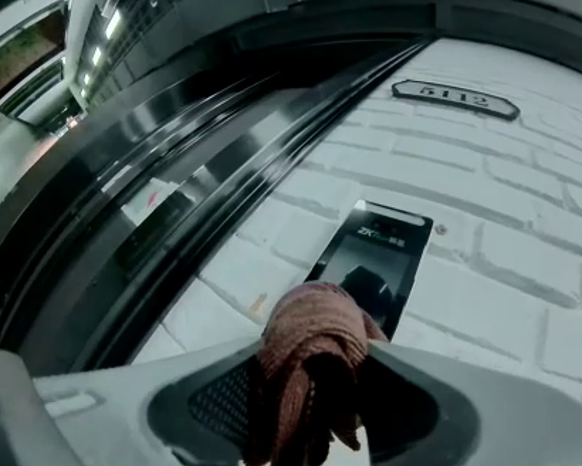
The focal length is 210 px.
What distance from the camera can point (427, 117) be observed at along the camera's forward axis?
0.975 feet

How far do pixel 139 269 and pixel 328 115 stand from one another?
34.0 centimetres

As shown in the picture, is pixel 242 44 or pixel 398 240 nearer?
pixel 398 240

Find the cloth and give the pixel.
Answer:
(308, 364)

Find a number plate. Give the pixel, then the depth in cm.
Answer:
[454,100], 30.7 cm

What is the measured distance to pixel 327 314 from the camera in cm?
8.3

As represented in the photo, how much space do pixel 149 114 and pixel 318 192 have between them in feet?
6.912

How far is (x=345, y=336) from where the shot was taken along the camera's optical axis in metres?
0.078

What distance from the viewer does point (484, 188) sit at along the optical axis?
18.5 cm

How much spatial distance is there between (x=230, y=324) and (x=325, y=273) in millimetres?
96

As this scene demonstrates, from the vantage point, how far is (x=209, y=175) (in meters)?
0.258

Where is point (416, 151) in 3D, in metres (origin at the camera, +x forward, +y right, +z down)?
(0.251, 0.169, -0.112)

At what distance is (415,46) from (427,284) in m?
0.995

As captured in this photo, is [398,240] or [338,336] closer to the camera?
[338,336]

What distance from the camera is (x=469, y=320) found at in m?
0.122

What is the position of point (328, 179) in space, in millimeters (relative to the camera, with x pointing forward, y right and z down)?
(257, 46, -66)

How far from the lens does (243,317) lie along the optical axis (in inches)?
7.06

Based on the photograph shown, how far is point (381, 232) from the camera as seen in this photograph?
163mm

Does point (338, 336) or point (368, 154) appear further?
point (368, 154)
